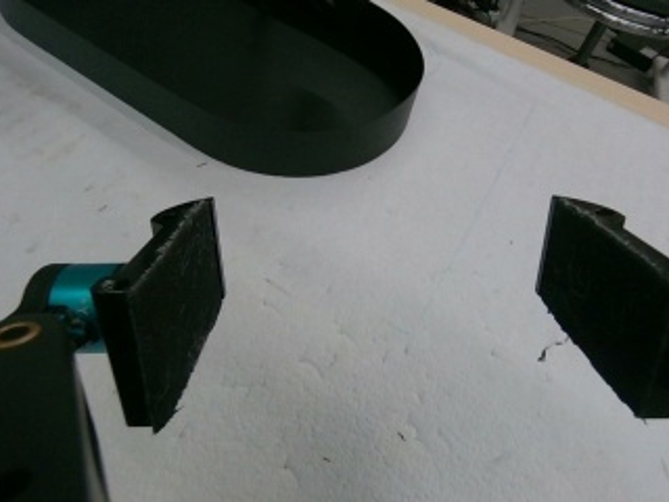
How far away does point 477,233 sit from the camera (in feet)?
0.75

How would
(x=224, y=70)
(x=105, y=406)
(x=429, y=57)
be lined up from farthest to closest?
(x=429, y=57), (x=224, y=70), (x=105, y=406)

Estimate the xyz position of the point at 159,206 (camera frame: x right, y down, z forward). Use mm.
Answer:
(-81, -21, 212)

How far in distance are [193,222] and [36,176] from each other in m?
0.16

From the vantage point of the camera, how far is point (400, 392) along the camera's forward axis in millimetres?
173

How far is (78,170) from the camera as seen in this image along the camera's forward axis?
21.9cm

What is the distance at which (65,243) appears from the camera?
0.19 metres

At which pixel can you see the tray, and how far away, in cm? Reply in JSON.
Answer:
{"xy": [247, 72], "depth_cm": 28.2}

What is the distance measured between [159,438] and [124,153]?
144mm

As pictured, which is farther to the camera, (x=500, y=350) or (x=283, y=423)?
(x=500, y=350)

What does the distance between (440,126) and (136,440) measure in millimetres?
229

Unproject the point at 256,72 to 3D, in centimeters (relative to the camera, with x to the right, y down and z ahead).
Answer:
(-4.9, -11.1, 28.3)

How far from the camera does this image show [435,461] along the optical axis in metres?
0.16

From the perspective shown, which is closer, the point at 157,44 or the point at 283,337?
the point at 283,337

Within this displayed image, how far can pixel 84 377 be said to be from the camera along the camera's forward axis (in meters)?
0.16

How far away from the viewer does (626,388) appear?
0.09 m

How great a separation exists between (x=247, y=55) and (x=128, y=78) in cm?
8.6

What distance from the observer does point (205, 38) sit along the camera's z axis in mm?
298
